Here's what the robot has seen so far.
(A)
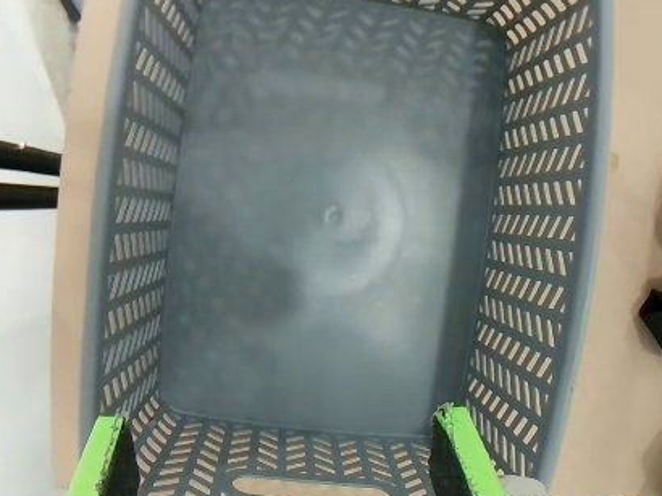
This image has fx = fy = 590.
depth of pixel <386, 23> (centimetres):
35.9
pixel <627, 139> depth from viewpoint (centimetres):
38.1
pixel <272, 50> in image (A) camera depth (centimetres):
35.6
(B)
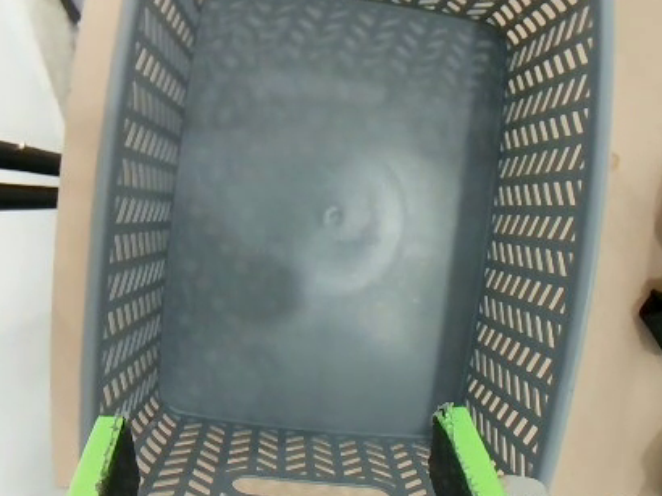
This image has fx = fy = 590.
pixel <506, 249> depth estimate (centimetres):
34.3
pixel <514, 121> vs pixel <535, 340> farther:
pixel <514, 121>
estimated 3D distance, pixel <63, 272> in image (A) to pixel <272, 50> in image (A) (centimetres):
19.7
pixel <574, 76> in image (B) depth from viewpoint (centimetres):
27.6
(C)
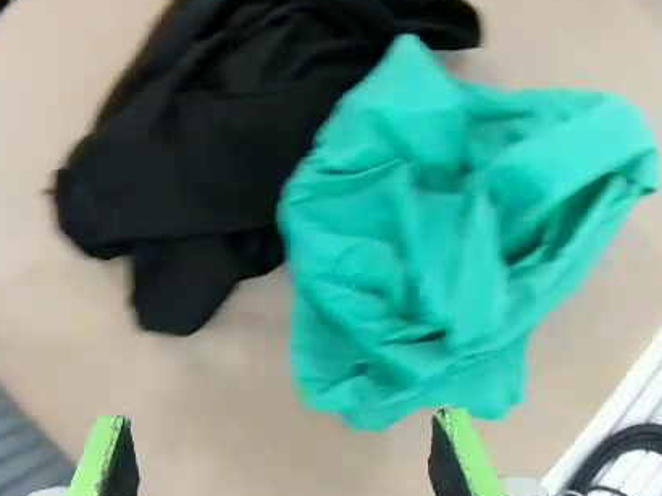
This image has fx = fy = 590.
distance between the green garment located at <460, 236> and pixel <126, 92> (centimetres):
24.2
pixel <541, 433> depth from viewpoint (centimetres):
41.2
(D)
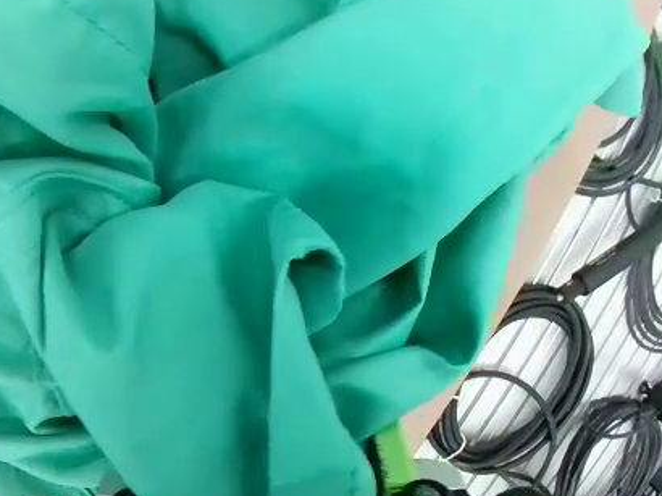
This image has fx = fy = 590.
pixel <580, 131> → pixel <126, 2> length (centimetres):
24.0
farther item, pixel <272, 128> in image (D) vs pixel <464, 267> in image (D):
pixel <464, 267> in image (D)
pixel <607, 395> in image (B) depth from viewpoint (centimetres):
39.3
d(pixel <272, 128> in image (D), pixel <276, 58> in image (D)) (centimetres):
1.3
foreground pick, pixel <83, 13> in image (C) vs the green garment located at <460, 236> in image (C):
green garment located at <460, 236> in image (C)
